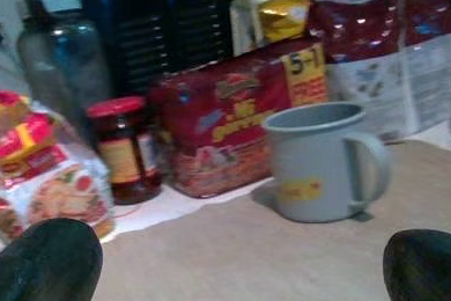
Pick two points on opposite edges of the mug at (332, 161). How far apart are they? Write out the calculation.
Physical size ≈ 9.0 cm
Opposite edges: (273, 170), (389, 153)
Size in the image = √((389 − 273)² + (170 − 153)²) = 117 px
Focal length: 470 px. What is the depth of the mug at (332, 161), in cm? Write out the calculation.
Depth = focal length × physical size / size in the image = 470 × 9.0 / 117 = 36.2 cm
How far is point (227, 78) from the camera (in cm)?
46.3
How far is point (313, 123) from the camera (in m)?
0.414
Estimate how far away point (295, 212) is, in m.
0.390
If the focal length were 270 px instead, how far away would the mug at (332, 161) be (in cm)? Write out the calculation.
Depth = focal length × physical size / size in the image = 270 × 9.0 / 117 = 20.8 cm
